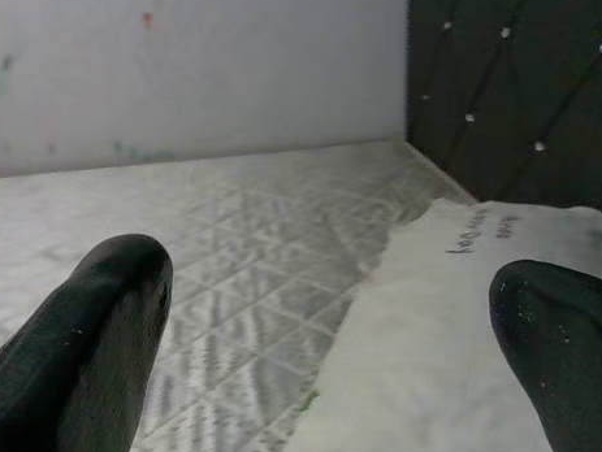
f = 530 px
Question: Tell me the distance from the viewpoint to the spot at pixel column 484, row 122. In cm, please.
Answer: 105.5 cm

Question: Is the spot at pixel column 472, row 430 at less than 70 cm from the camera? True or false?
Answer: True

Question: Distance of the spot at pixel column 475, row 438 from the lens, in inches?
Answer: 15.6 in

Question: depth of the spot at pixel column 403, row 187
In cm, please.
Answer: 121.7 cm

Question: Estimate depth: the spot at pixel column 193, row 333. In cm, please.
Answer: 76.1 cm

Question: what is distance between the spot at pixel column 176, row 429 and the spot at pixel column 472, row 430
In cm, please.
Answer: 34.5 cm

